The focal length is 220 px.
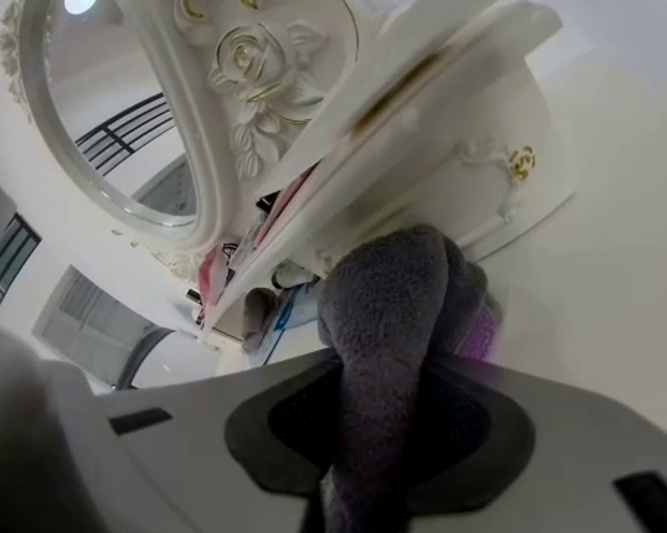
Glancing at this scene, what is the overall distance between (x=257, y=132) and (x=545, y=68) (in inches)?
11.19

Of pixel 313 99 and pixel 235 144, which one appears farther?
pixel 235 144

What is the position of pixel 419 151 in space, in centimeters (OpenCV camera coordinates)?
(2.9, -4.1, 6.9)

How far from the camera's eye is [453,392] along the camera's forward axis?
62mm

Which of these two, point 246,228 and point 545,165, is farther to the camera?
point 246,228

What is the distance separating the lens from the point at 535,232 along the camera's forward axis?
0.08 metres

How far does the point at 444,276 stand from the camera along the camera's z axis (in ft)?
0.29

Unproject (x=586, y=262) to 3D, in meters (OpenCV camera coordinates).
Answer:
(0.102, 0.001, 0.056)

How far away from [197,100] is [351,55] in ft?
0.52

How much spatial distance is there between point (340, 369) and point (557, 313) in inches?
3.58

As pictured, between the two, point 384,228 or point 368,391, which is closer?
point 368,391

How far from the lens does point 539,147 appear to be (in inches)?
2.16

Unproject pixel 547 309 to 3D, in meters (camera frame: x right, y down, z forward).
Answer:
(0.086, 0.020, 0.066)

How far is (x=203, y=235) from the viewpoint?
13.88 inches

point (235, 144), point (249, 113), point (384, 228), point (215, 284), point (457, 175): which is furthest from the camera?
point (215, 284)

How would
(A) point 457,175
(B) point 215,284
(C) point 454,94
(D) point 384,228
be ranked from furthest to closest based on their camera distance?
(B) point 215,284 > (D) point 384,228 > (A) point 457,175 > (C) point 454,94

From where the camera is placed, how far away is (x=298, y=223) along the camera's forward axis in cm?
9.7

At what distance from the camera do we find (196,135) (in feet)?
0.68

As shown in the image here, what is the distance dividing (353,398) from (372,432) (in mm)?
14

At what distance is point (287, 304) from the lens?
1.077 feet

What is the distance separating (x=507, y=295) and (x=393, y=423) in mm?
75

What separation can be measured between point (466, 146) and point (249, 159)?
0.769 feet

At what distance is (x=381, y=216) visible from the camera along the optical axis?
0.10 m
